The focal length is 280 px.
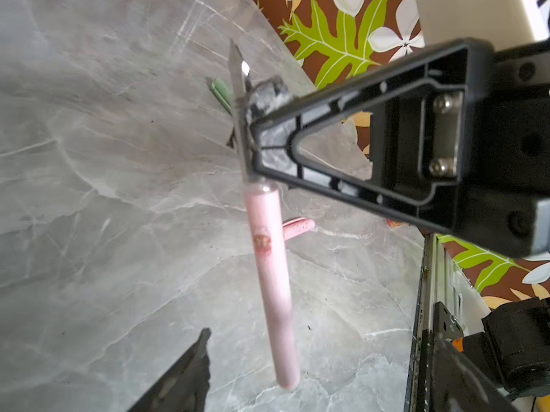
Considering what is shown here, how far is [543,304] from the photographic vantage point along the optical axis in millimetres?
302

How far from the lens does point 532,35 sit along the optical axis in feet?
0.28

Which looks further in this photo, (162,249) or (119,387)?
(162,249)

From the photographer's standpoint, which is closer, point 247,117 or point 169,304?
point 247,117

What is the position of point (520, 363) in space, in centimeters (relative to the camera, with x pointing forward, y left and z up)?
(27.7, -27.1, -16.3)

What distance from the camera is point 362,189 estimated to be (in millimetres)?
96

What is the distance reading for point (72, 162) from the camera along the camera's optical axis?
0.719 feet

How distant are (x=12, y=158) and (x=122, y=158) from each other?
5.9 cm

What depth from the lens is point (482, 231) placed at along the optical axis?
3.46 inches

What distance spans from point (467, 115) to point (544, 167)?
0.03m

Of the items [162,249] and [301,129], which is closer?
[301,129]

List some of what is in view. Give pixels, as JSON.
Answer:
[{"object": "pink pen cap", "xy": [298, 229]}]

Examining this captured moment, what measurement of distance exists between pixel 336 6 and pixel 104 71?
468 millimetres

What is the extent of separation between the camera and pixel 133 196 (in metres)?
0.23

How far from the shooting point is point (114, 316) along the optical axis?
0.19 metres

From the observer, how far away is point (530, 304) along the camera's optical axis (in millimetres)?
308

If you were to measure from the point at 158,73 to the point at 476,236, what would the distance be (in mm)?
320

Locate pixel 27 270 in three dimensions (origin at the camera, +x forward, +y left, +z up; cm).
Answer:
(17.8, 13.0, -3.2)
